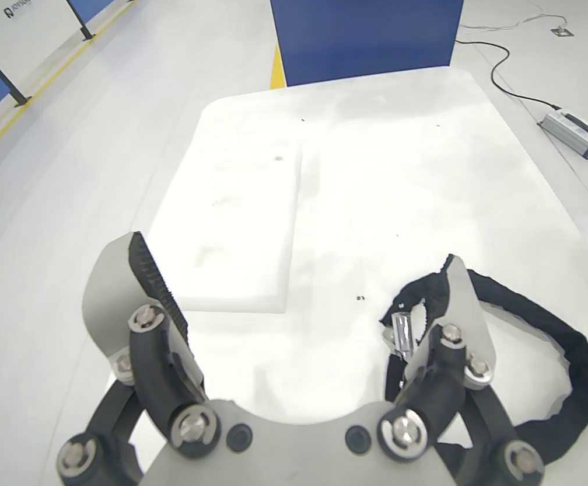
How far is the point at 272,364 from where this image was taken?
0.307 m

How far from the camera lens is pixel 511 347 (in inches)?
10.78

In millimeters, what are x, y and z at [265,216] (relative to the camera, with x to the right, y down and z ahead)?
(-39, -37, 388)

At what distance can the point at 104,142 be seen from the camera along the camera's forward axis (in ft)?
5.966

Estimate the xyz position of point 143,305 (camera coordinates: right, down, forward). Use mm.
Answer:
(-49, 20, 90)

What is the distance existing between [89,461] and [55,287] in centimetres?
151.0

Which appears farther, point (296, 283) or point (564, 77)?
point (564, 77)

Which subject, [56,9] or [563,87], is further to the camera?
[56,9]

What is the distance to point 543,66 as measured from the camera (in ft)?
5.136

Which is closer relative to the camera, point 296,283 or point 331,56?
point 296,283

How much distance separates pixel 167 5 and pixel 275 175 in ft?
14.797

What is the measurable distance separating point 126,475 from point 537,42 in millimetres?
2785

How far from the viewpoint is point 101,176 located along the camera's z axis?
5.273ft

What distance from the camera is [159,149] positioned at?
164.7cm

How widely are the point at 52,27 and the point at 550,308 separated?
15.112 ft

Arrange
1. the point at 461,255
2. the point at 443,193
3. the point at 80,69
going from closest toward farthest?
the point at 461,255 < the point at 443,193 < the point at 80,69

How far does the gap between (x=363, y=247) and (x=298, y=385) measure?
0.617 feet

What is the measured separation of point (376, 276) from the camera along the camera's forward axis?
0.347 m

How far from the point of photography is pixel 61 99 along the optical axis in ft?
7.825

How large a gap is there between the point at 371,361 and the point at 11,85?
3812mm

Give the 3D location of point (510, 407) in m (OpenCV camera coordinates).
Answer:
(0.203, 0.154, 0.245)

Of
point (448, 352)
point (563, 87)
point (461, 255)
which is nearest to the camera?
point (448, 352)

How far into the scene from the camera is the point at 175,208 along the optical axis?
0.428 metres
